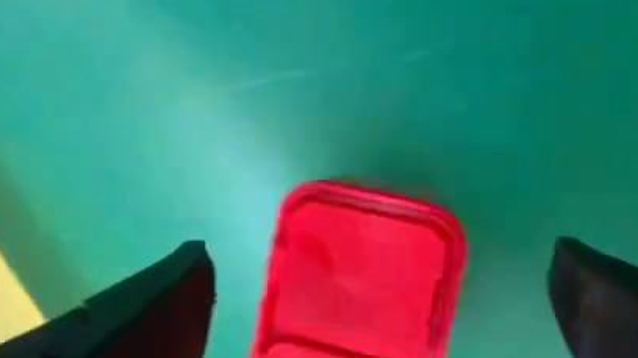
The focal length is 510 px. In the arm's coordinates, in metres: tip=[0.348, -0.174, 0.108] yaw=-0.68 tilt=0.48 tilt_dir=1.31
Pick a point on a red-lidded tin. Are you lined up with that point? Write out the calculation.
Red-lidded tin: at (355, 315)
Going straight down, the gripper lands at: (389, 262)
Gap right in the image ≈ -0.009 m
Gap up in the image ≈ -0.013 m
Image right, in the arm's axes = (cos(yaw), sin(yaw)) = (cos(-0.68), sin(-0.68)) = (0.778, -0.629)
Image up, in the arm's axes = (-sin(yaw), cos(yaw)) = (0.629, 0.778)
Move = gap right × image right + gap up × image up = -0.009 × (0.778, -0.629) + (-0.013) × (0.629, 0.778) = (-0.015, -0.004) m
Target = tip + move = (0.348, -0.174) + (-0.015, -0.004) = (0.333, -0.178) m
Distance to move = √((-0.015)² + (-0.004)²) = 0.016 m
Lined up (within 0.02 m)? 0.016 < 0.02, so yes
